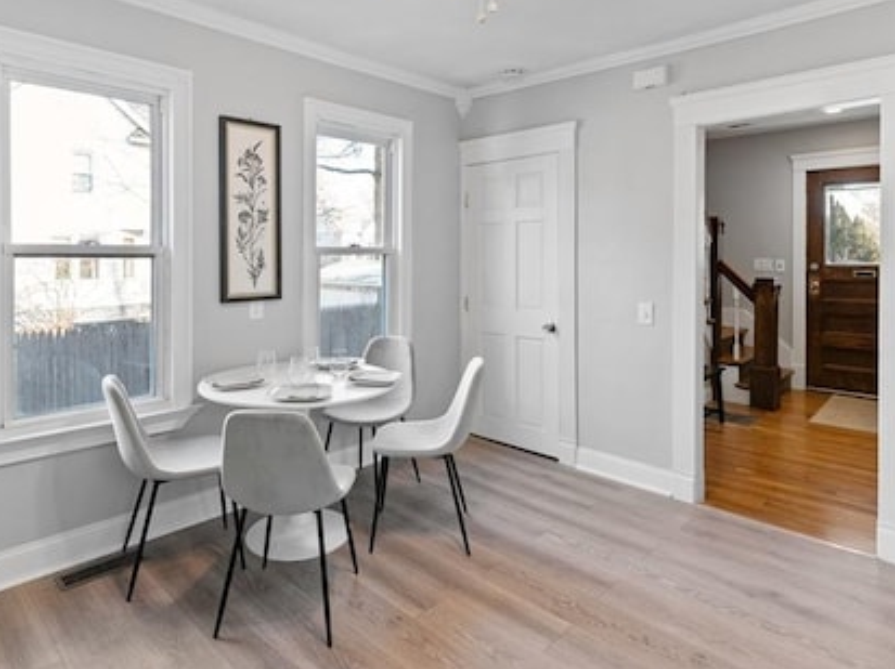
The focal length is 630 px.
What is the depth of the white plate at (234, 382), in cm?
286.7
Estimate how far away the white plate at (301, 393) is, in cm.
262.4
